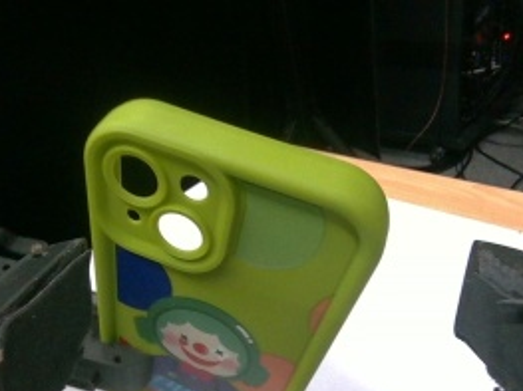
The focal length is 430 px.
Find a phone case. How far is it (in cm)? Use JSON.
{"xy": [241, 221], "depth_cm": 11.1}
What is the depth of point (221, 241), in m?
0.114
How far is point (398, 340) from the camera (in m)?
0.336
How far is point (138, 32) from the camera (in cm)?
118.1
